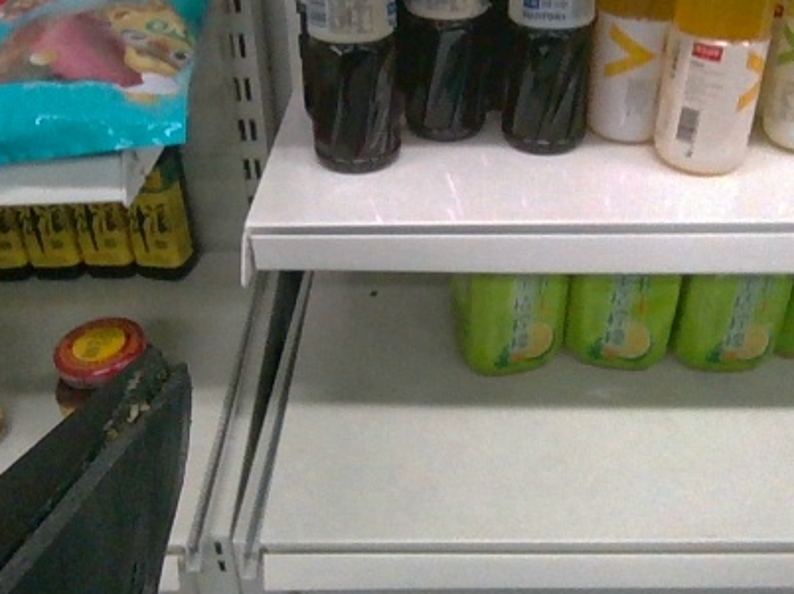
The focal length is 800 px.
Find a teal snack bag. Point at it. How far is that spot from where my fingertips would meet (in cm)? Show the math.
Where the fingertips would meet: pixel (499, 366), depth ≈ 10.0 cm
Teal snack bag: pixel (619, 324), depth ≈ 73.3 cm
Ahead = object depth − fingertip depth = 73.3 − 10.0 = 63.3 cm
Right of the fingertips ≈ 16.5 cm
Down from the fingertips ≈ 10.5 cm
Distance = √(ahead² + right² + down²) = √(63.3² + 16.5² + 10.5²) = 66.3 cm
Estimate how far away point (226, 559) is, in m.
0.64
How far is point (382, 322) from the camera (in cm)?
83.0
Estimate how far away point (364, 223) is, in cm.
52.5
